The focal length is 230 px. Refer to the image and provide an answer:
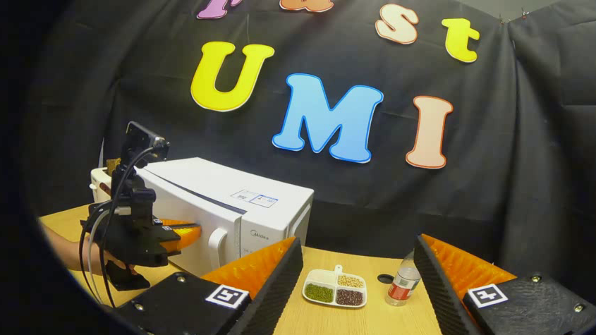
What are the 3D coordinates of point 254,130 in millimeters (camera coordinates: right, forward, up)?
(-159, 785, 145)

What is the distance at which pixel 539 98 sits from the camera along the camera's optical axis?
38.4cm

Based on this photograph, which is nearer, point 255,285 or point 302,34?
point 255,285

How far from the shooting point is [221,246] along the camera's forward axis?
365mm

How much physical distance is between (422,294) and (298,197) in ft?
1.54

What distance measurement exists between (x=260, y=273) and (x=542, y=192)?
809mm

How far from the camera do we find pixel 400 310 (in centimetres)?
41.1

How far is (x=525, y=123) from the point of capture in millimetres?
464

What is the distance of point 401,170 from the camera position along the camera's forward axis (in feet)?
2.35

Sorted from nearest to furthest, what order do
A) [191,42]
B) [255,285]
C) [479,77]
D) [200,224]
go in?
[255,285] → [200,224] → [479,77] → [191,42]

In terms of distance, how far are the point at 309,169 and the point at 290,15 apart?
27.50 inches

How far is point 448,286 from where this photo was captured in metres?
0.07

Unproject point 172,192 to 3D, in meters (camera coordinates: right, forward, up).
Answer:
(-0.256, 0.402, -0.060)

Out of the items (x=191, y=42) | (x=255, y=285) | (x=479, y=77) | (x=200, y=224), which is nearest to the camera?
(x=255, y=285)

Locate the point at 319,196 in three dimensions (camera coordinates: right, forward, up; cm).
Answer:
(7.1, 78.2, -11.5)

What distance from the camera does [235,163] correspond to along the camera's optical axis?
0.81 meters

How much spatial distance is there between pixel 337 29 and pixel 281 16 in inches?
9.67

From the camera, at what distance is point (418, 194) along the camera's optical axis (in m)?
0.71

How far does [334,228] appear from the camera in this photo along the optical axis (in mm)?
790

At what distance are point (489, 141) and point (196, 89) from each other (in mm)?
1163

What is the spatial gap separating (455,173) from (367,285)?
545 mm

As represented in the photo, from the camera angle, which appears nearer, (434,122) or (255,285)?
(255,285)
